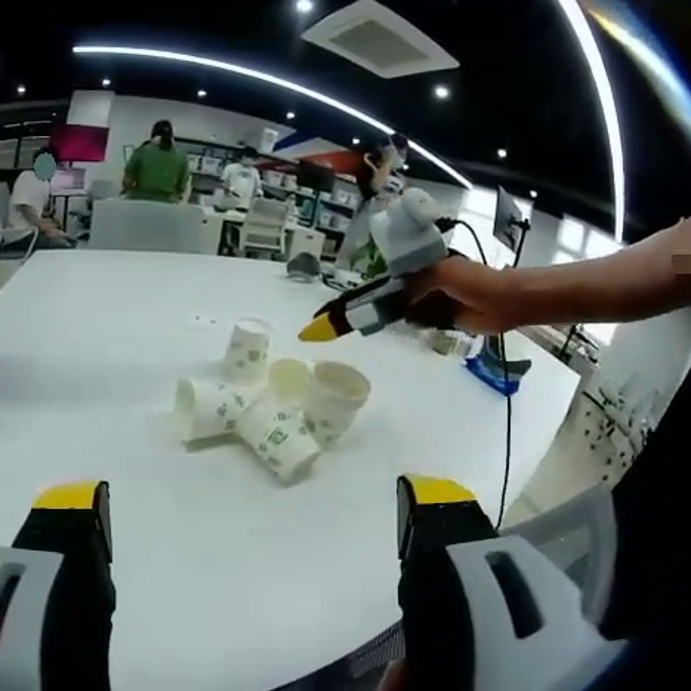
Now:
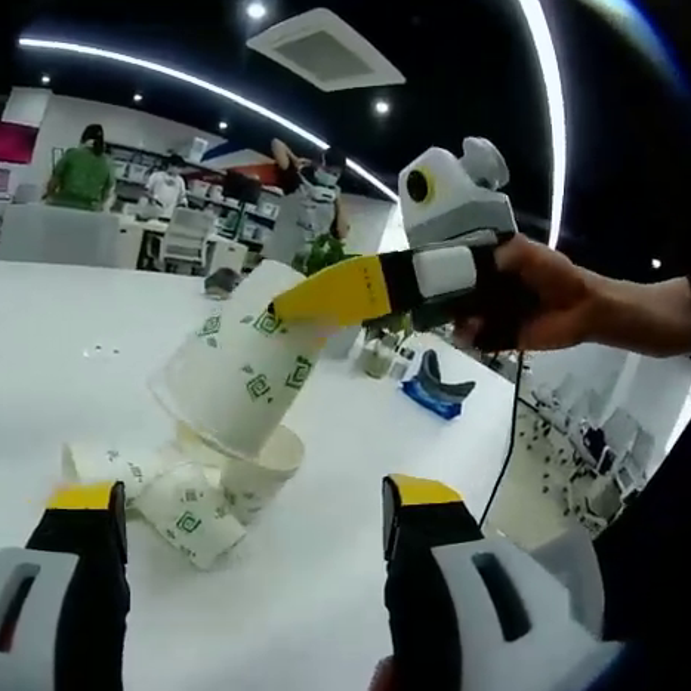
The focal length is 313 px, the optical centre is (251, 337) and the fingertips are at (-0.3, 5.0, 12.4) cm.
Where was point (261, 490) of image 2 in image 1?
[335, 420]
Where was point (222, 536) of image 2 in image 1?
[304, 450]
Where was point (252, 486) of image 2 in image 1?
[328, 415]
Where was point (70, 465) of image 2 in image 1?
[187, 394]
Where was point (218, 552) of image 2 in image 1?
[299, 463]
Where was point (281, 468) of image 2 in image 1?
[353, 397]
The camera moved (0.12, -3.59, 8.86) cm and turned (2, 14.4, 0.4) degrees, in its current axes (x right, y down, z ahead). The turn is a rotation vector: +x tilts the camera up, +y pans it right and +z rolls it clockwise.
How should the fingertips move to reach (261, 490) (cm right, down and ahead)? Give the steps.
Same point in image 1: (335, 420)
Lens distortion: too large to triangulate
Depth by eye: about 26.2 cm
Right of the camera: about 0.8 cm
Down from the camera: about 14.0 cm
From the fingertips = (right, down, depth) - fingertips = (0.8, 14.0, 26.2) - (-0.3, 5.0, 12.4) = (1.1, 9.0, 13.8) cm
Would the fingertips close on that exact spot? no
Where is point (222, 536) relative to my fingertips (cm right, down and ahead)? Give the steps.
Same point in image 1: (304, 450)
Lens distortion: too large to triangulate
Depth by eye: about 21.6 cm
Right of the camera: about -2.4 cm
Down from the camera: about 16.1 cm
From the fingertips = (right, down, depth) - fingertips = (-2.4, 16.1, 21.6) - (-0.3, 5.0, 12.4) = (-2.1, 11.1, 9.2) cm
Would the fingertips close on that exact spot? no
